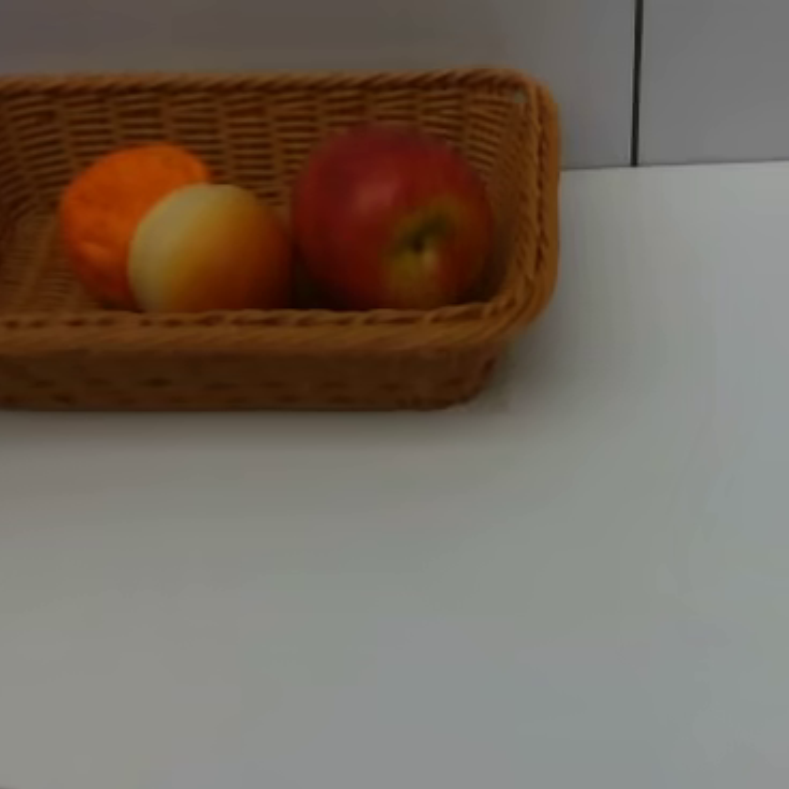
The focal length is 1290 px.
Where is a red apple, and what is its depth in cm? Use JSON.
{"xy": [393, 219], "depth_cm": 52.5}
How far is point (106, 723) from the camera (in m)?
0.456
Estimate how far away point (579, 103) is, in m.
0.656
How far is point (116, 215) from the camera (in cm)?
54.5
